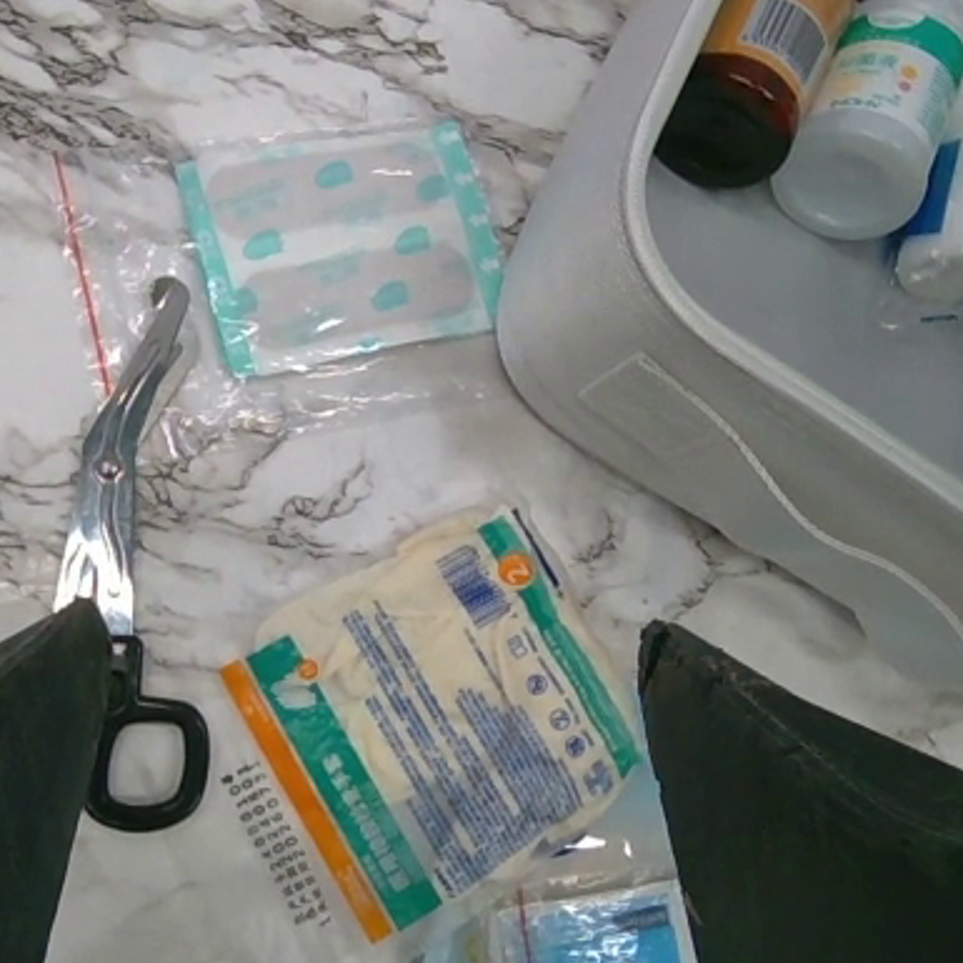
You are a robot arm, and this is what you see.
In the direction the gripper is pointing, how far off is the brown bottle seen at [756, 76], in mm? For the fingertips to be even with the brown bottle seen at [756, 76], the arm must advance 195 mm.
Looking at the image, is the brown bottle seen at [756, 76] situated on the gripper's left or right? The side of the gripper that the brown bottle seen at [756, 76] is on is the right.
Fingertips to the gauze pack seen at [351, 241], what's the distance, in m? The straight-line distance between the gripper tips and the gauze pack seen at [351, 241] is 0.169 m.
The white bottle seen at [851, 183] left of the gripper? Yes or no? no
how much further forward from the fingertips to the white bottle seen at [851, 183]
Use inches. The white bottle seen at [851, 183] lies ahead of the gripper tips, along the gripper axis, by 7.6 in.
